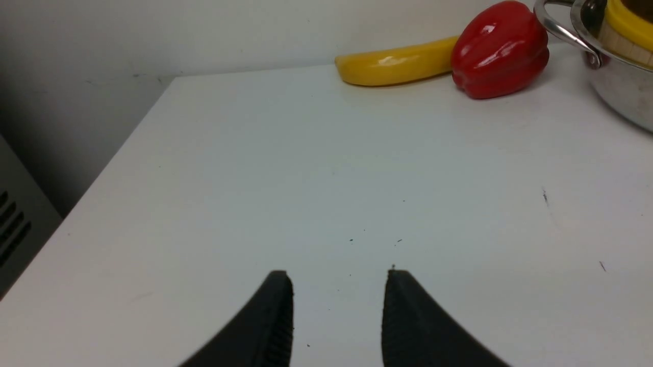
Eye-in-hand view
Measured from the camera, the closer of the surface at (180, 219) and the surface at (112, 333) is the surface at (112, 333).
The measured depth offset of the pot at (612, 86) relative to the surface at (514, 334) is 11.7 centimeters.
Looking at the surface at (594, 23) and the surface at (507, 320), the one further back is the surface at (594, 23).
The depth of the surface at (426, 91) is 48.3 centimeters.
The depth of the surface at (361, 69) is 49.4 centimeters.
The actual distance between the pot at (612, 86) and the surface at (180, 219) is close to 36.5 centimeters.
